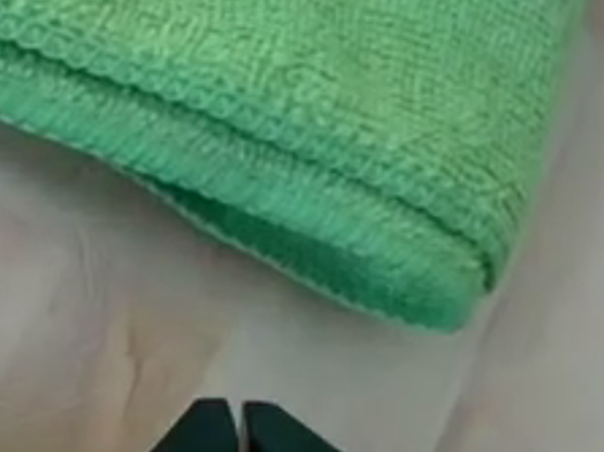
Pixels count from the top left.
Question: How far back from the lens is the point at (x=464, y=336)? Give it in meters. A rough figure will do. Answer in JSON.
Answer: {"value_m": 0.16}

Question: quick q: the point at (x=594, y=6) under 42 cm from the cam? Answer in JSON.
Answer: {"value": true}

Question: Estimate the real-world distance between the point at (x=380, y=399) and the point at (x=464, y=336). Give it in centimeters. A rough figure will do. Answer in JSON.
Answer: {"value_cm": 2}

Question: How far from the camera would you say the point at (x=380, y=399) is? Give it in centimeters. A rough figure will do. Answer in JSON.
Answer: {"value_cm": 15}

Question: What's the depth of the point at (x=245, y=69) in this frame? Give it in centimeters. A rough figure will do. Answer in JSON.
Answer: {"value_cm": 11}

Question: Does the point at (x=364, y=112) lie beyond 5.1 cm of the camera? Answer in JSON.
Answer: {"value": true}

